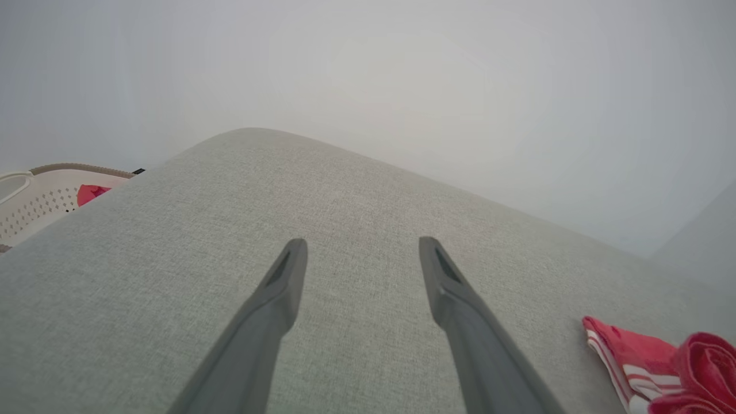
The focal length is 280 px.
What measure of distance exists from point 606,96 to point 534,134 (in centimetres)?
14.0

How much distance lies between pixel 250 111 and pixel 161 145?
312 mm

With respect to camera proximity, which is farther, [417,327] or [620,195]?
[620,195]

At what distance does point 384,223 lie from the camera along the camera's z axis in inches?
11.85

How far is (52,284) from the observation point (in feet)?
0.558

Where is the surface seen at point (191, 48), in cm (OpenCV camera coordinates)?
(-38.5, -32.9, 60.8)

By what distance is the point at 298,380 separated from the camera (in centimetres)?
16.5

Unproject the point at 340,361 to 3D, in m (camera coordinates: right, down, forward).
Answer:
(-0.017, 0.104, 0.178)

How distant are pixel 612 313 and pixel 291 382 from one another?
12.28 inches

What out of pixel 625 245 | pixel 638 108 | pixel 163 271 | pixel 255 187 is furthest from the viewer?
pixel 625 245

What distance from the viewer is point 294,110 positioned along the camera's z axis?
0.638 m

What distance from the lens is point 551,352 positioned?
21.9 cm

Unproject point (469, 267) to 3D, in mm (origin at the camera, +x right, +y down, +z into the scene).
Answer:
(99, 67, 271)

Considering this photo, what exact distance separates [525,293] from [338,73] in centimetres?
51.7

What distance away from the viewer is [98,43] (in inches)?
22.37

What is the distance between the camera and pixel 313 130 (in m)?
0.654

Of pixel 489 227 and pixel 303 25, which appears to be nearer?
pixel 489 227

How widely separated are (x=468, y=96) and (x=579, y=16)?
0.217 meters

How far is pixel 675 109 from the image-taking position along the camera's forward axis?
510 mm

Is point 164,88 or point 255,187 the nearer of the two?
point 255,187

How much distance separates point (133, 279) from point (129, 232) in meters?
0.053

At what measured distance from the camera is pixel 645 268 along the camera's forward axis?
0.380m

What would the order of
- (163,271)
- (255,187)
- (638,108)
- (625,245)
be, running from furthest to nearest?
(625,245)
(638,108)
(255,187)
(163,271)
